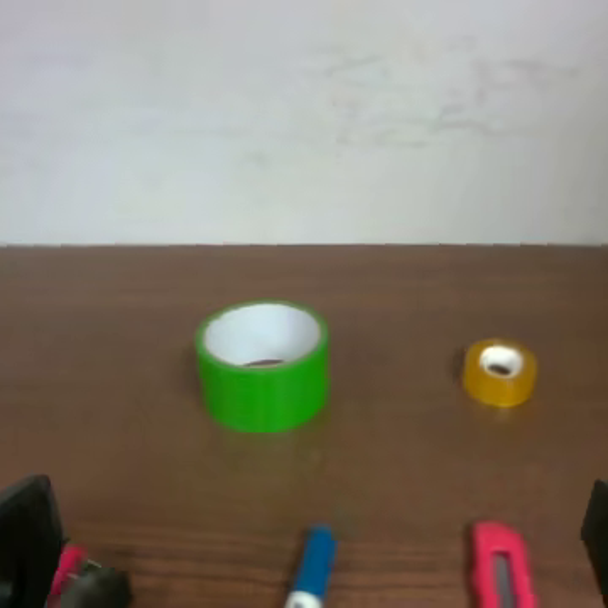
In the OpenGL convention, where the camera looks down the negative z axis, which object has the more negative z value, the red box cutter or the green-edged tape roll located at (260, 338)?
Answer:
the green-edged tape roll
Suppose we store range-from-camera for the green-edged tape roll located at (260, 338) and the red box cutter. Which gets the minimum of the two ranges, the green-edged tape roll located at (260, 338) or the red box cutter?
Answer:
the red box cutter
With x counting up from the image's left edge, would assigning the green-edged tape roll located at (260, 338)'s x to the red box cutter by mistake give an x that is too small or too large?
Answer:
too small
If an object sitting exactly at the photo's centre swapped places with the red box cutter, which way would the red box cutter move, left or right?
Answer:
left
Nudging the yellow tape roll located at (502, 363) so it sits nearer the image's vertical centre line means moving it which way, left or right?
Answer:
left
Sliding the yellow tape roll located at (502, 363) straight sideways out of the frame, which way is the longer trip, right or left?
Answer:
left
